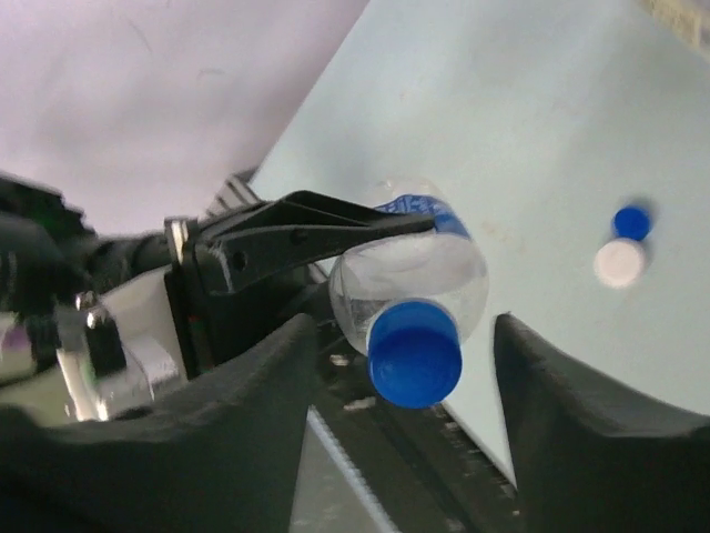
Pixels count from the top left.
With a horizontal ruler's zero at the left edge of the photo, which has the larger reading, the white cap at (x=621, y=255) or the bottle at (x=409, y=282)?
the white cap
Adding atmospheric haze in post, where far objects fade toward gray, which of the bottle at (x=409, y=282) or the round blue screw cap at (x=631, y=219) would keep more of its original color?
the bottle
Would the bottle at (x=409, y=282) have to move rightward in the image to sit directly above or below the white cap at (x=621, y=255)?
yes
If a portrait-mode effect kept the foreground crisp and blurred the background, which of the bottle at (x=409, y=282) or the white cap at (x=621, y=255) would end up sharper?
the bottle
